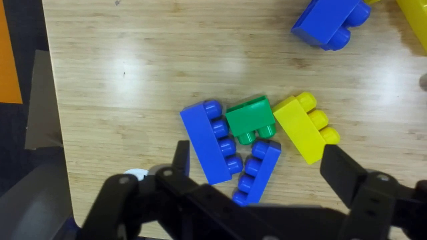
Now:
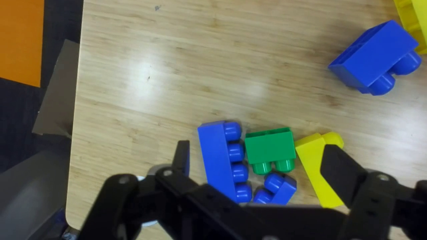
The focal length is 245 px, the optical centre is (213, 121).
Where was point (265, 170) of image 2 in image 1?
[249, 140]
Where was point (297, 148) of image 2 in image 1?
[274, 113]
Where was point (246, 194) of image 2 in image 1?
[237, 165]
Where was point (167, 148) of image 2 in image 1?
[156, 137]
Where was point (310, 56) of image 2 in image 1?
[272, 24]
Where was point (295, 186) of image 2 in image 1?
[279, 149]
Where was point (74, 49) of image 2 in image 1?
[46, 58]
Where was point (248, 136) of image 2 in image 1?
[228, 111]
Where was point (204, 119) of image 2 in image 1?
[185, 103]
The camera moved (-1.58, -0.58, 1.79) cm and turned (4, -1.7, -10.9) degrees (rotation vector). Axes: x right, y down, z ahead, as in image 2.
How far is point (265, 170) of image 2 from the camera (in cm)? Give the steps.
Same point in image 1: (249, 140)
Lens distortion: small
Without the rotation = (249, 140) rotated by (-4, 1.7, 10.9) degrees = (251, 165)
Shift in x = 251 - 265 = -14 px
Pixels from centre = 251 - 213 = 38 px
Depth = (focal length * move right - pixels from centre * move ahead) / shift = (245 * (-1.58) - 38 * 1.79) / (-14) = (-387.1 - 68.02) / (-14) = -455.12 / (-14) = 32.5 cm
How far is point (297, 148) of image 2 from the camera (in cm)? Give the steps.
Same point in image 1: (274, 113)
Lens distortion: small
Without the rotation = (274, 113) rotated by (-4, 1.7, 10.9) degrees = (281, 143)
Shift in x = 281 - 297 = -16 px
Pixels from centre = 281 - 213 = 68 px
Depth = (focal length * move right - pixels from centre * move ahead) / shift = (245 * (-1.58) - 68 * 1.79) / (-16) = (-387.1 - 121.72) / (-16) = -508.82 / (-16) = 31.8 cm
